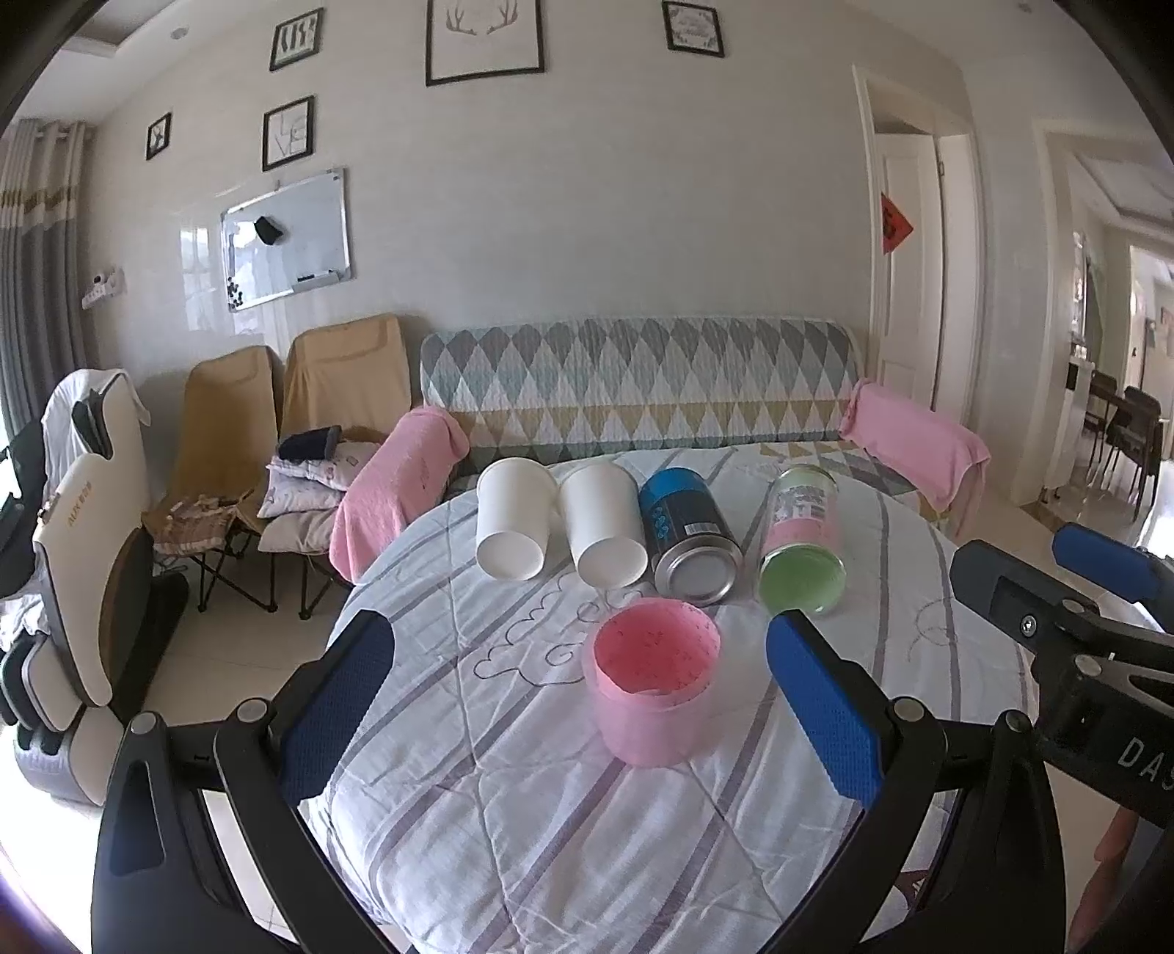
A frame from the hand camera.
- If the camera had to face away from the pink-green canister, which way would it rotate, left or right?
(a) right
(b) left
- (b) left
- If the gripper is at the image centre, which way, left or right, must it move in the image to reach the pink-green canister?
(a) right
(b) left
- (a) right
